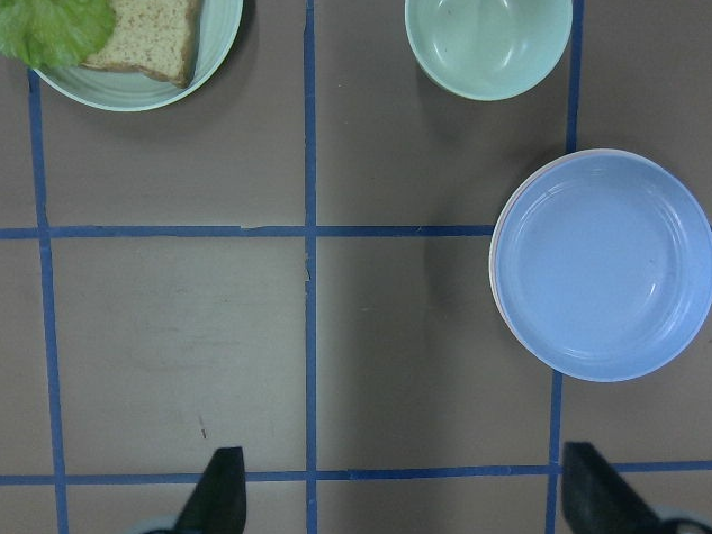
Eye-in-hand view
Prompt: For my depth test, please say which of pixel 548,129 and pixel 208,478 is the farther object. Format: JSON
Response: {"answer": "pixel 548,129"}

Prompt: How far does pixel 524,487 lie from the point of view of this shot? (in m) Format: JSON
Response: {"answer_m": 0.523}

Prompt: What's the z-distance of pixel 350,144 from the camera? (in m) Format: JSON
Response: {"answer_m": 0.477}

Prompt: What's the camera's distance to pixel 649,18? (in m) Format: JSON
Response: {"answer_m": 0.472}

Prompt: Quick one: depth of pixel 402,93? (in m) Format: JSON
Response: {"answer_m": 0.473}

